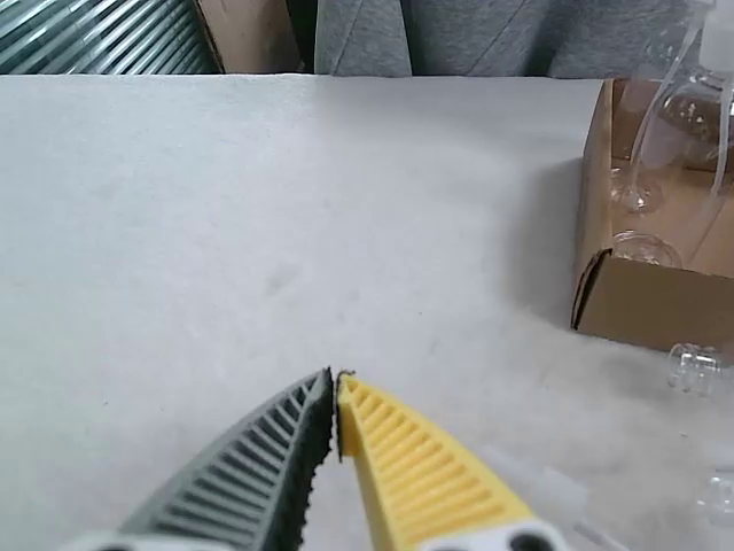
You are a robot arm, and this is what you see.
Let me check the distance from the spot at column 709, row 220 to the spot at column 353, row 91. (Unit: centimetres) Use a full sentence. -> Going straight from the spot at column 709, row 220 to the spot at column 353, row 91 covers 24.8 centimeters.
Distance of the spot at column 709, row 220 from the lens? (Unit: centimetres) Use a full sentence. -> The distance between the lens and the spot at column 709, row 220 is 28.6 centimeters.
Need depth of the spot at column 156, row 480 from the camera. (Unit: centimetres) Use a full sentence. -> The spot at column 156, row 480 has a depth from the camera of 20.1 centimeters.
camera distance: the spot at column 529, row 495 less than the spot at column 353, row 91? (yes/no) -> yes
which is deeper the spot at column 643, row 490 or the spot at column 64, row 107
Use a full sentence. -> When the spot at column 643, row 490 and the spot at column 64, row 107 are compared by camera distance, the farther is the spot at column 64, row 107.
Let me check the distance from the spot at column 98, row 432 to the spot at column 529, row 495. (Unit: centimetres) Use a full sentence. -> Measured point to point, the spot at column 98, row 432 and the spot at column 529, row 495 are 17.2 centimeters apart.
